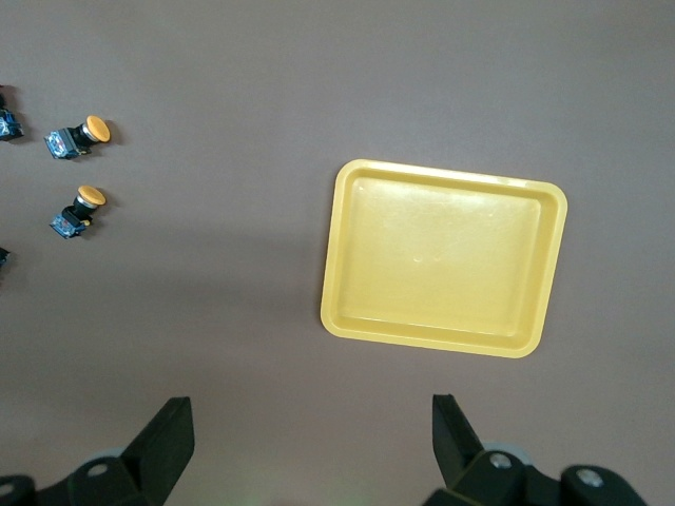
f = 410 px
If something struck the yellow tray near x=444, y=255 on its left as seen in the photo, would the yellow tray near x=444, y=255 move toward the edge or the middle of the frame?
the edge
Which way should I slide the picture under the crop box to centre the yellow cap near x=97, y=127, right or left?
right
